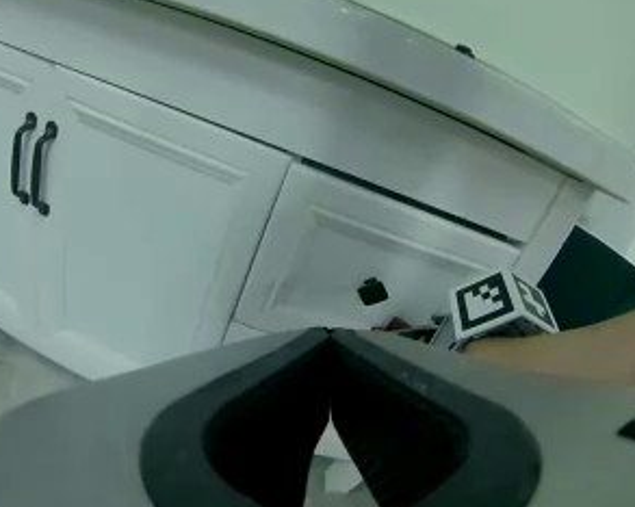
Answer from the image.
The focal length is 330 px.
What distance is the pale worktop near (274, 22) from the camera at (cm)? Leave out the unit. 21.0
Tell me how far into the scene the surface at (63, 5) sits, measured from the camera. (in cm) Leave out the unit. 22.3
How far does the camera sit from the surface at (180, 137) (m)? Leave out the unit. 0.297
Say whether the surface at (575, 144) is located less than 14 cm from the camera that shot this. no
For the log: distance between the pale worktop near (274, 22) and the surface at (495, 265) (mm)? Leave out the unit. 348
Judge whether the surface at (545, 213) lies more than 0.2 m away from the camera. yes
